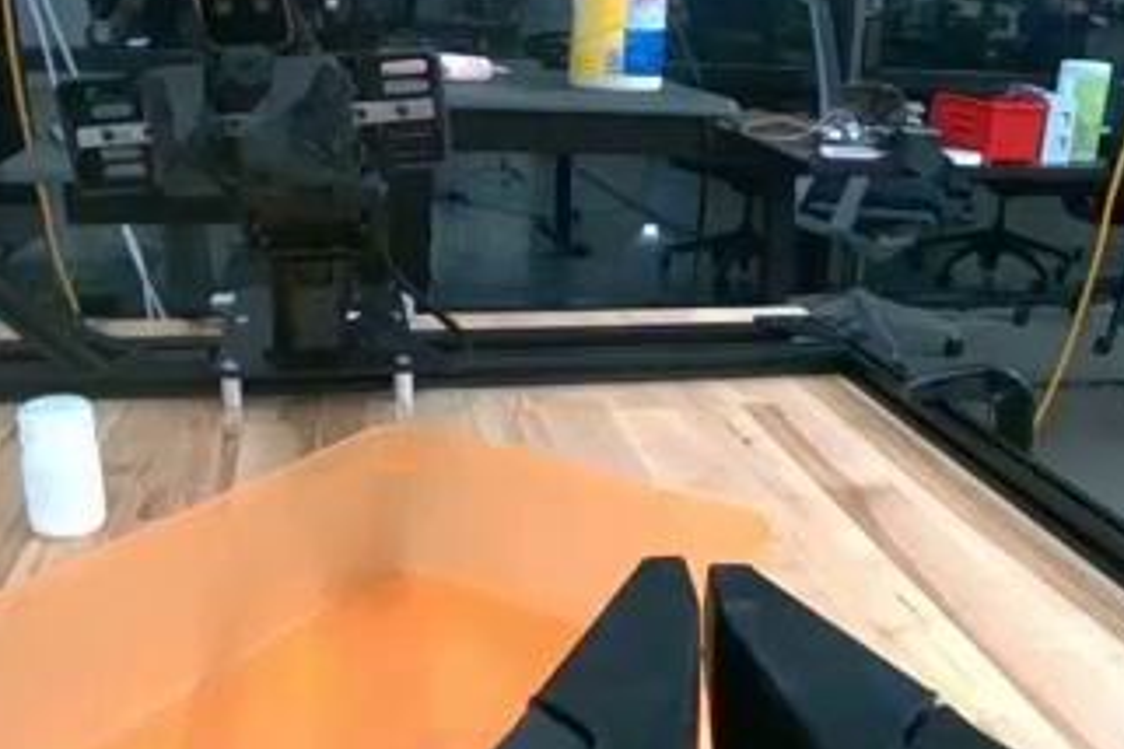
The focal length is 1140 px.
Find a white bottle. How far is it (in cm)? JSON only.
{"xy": [61, 446], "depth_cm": 51.5}
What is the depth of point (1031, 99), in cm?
256.2
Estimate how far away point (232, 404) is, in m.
0.69
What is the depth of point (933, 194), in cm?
254.9
